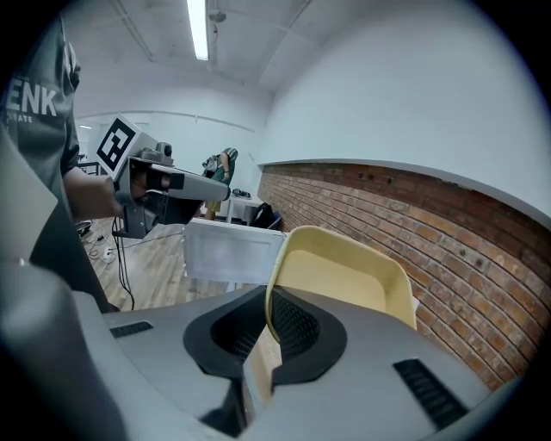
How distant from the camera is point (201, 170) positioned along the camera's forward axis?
2.327 m

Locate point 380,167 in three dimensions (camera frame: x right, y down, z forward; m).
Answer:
(0.591, -0.294, 0.572)

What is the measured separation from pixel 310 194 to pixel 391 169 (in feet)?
2.242

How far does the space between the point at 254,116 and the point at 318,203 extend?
2383mm

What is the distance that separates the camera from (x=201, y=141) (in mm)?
2107

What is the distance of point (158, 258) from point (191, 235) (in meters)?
1.512

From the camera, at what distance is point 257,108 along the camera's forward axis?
2.129m

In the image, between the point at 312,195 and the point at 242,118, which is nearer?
the point at 312,195

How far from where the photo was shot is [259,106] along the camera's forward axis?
2.115 meters

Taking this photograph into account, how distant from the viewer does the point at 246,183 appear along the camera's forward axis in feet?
8.742

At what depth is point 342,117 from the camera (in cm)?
66.2

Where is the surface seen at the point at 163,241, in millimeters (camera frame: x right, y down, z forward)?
(-1649, 314, 1574)

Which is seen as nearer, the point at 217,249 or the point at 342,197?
the point at 217,249

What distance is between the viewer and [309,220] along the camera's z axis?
1.110 m

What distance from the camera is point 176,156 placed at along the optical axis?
6.761 ft

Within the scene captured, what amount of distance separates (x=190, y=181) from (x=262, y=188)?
2.410 metres

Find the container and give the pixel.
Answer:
(344, 270)

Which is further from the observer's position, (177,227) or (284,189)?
(177,227)
